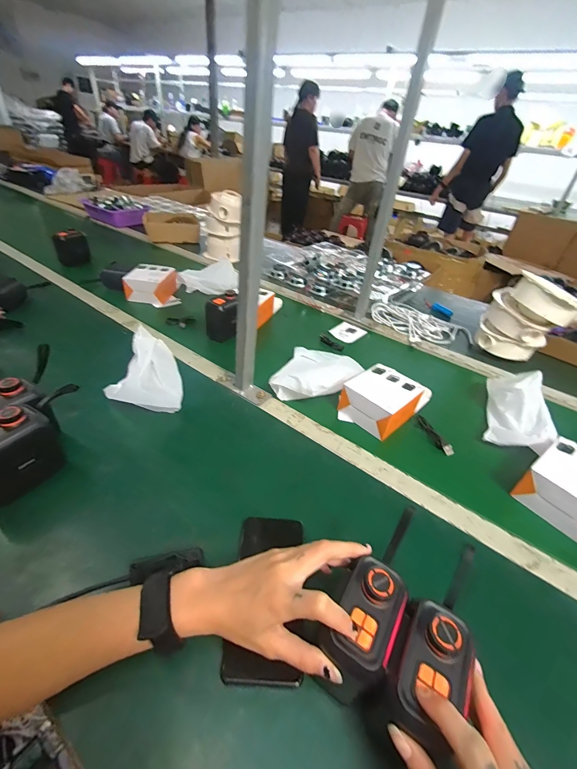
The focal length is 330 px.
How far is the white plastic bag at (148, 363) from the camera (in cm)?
57.3
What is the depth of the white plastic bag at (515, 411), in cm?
58.7
